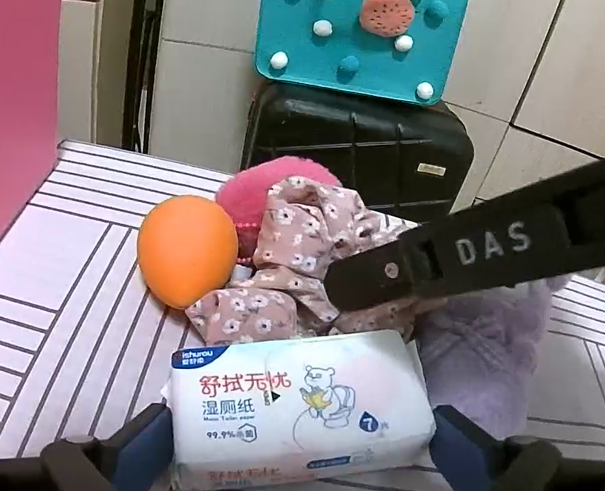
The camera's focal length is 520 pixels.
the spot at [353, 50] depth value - 72.6 cm
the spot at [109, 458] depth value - 10.1 cm
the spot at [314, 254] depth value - 18.0 cm
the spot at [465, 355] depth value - 16.7 cm
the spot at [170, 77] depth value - 92.1 cm
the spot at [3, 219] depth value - 20.1 cm
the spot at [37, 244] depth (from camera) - 20.8 cm
